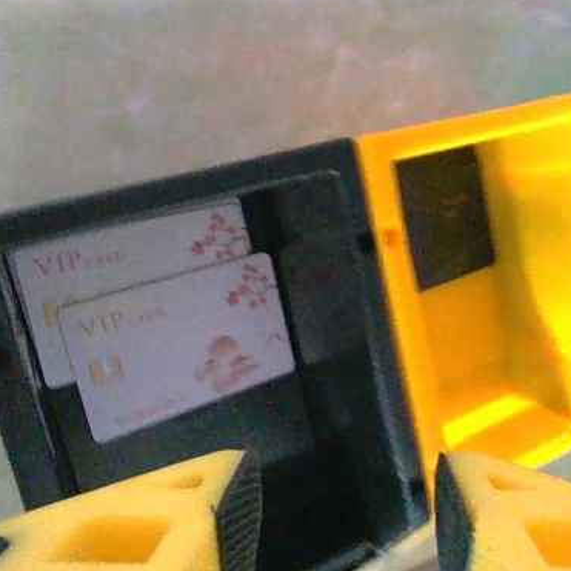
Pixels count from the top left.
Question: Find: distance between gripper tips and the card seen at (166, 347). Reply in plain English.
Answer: Straight-line range from the fingertips to the card seen at (166, 347): 0.162 meters.

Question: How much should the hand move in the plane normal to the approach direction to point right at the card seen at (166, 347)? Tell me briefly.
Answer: Shift 0.073 meters left and 0.078 meters down.

